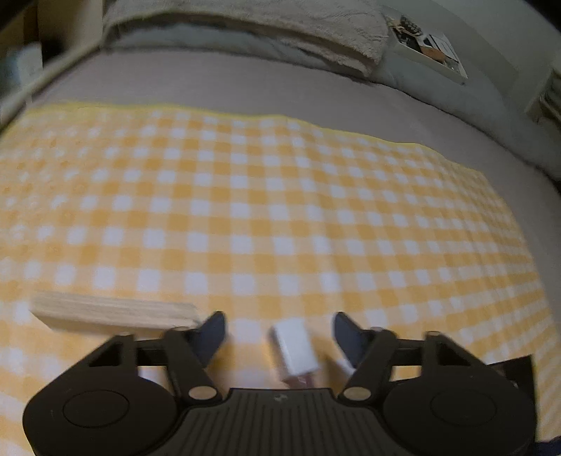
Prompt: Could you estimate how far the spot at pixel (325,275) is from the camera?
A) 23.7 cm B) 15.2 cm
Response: A

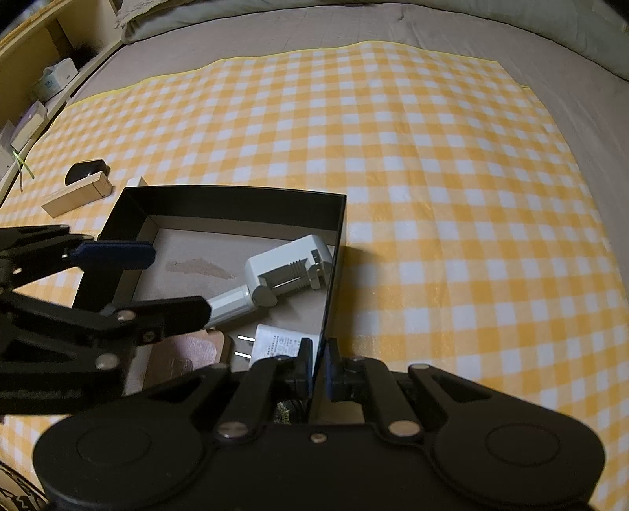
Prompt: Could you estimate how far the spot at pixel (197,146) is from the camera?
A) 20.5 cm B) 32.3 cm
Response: B

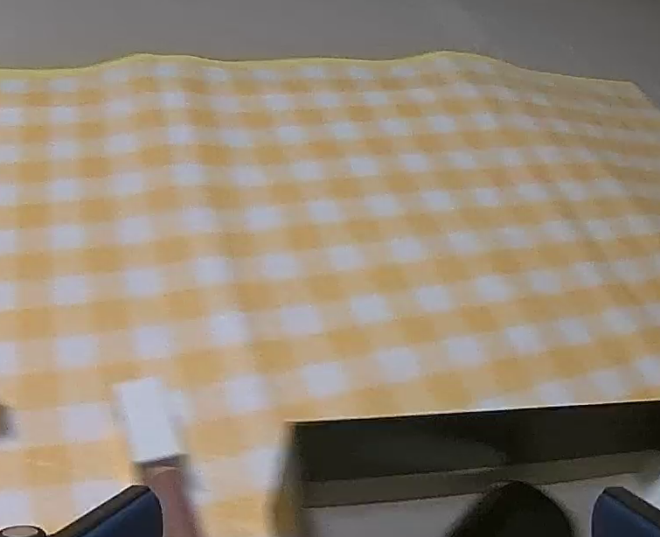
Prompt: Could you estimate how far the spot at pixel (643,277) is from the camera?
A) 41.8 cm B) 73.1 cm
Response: A

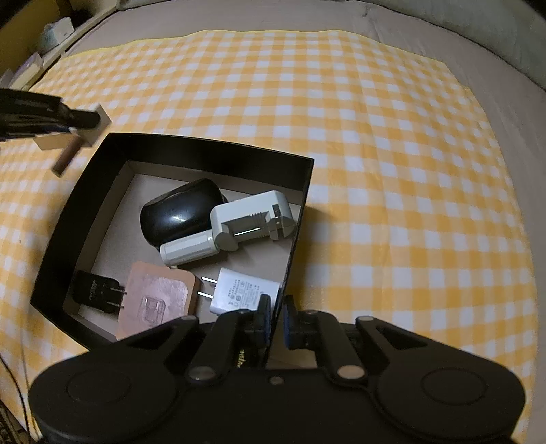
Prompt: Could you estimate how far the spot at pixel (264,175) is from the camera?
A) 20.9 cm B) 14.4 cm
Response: A

